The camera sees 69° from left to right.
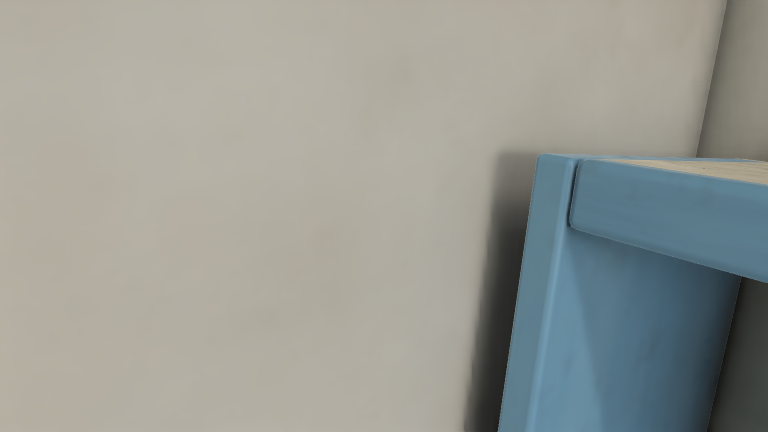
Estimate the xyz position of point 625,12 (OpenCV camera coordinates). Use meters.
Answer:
(0.201, -0.169, 0.462)

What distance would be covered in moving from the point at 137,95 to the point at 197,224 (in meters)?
0.072

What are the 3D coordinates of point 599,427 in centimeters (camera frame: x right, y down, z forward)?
(16.5, 16.2, 42.6)

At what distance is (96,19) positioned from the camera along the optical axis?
251mm

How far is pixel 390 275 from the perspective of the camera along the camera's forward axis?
0.380m

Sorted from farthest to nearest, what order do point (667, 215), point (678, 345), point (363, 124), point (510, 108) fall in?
point (678, 345), point (510, 108), point (363, 124), point (667, 215)

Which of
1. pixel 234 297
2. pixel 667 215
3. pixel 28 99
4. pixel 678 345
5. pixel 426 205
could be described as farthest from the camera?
pixel 678 345

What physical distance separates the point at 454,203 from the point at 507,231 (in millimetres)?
64

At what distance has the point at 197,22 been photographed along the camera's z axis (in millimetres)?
275

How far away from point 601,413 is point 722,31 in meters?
0.396

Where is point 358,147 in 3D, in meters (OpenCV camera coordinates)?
(-0.016, -0.042, 0.344)

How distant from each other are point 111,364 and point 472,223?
0.830 ft

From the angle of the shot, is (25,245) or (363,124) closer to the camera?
(25,245)

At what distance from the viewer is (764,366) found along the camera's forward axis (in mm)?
505

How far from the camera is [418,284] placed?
39.7 centimetres

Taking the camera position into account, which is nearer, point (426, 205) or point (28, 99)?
point (28, 99)

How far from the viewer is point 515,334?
1.251 ft

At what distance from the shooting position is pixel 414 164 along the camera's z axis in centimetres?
37.1

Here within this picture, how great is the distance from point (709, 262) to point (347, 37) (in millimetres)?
228

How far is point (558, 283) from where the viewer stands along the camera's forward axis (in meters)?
0.356

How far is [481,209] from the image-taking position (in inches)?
16.39

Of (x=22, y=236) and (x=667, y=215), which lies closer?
(x=22, y=236)

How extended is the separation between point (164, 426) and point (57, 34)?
21.0cm
